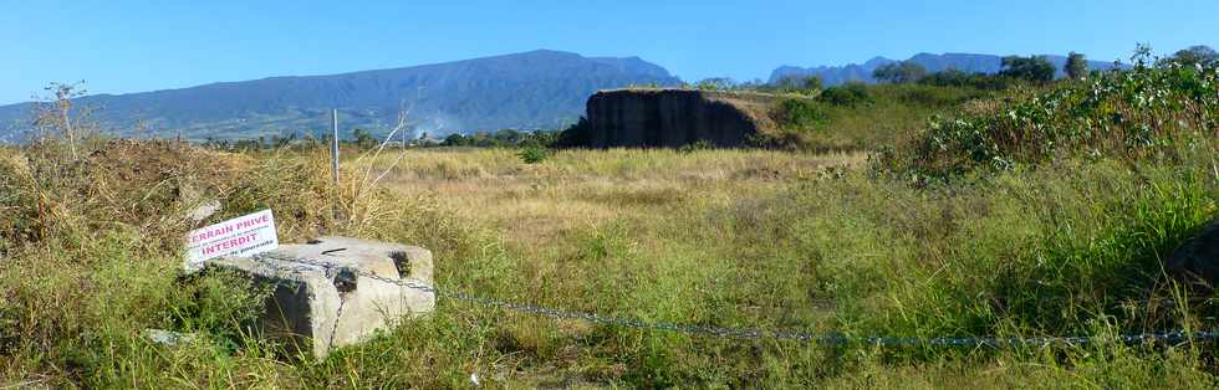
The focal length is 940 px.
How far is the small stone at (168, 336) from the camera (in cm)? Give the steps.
Edges: (143, 333), (193, 341)
Actual span ≈ 23.2 cm
Span in pixels = sqrt((193 - 143)^2 + (341 - 333)^2) = 51 px
Depth = focal length * actual span / span in pixels = 940 * 23.2 / 51 = 427.6 cm
